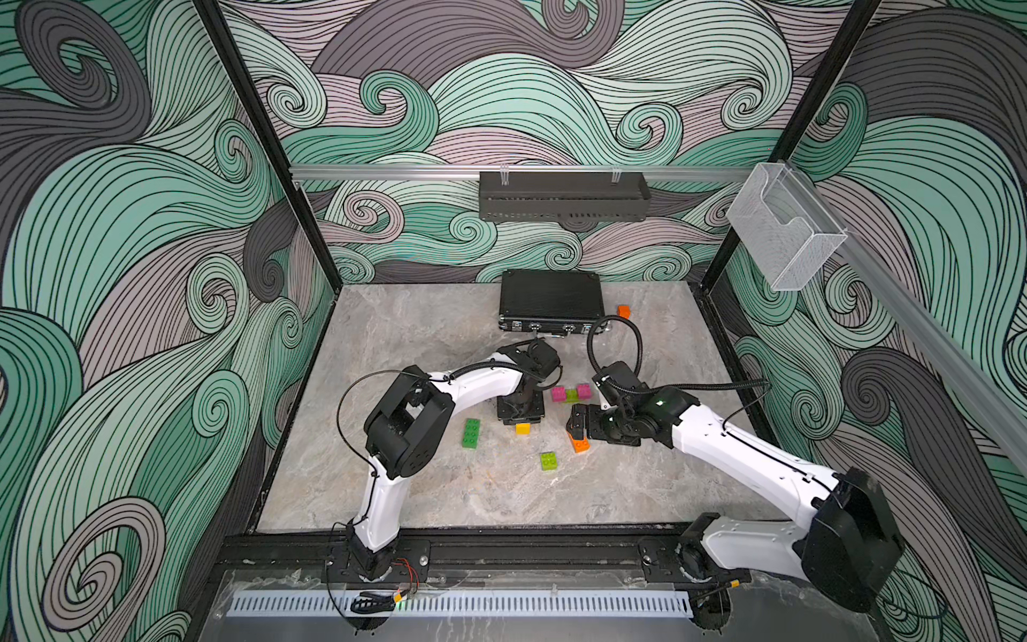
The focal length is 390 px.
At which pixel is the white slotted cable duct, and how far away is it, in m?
(560, 603), 0.711 m
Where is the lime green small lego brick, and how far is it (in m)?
(548, 460), 0.863 m
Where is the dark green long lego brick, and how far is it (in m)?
(472, 430), 0.911 m
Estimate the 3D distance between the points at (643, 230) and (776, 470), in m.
0.80
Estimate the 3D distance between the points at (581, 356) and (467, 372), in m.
0.56
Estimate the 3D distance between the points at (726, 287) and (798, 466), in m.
0.84
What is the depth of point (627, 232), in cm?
113.9
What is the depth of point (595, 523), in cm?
80.5
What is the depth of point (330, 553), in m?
0.75
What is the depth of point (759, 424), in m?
0.96
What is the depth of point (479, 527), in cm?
80.7
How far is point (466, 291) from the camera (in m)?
1.23
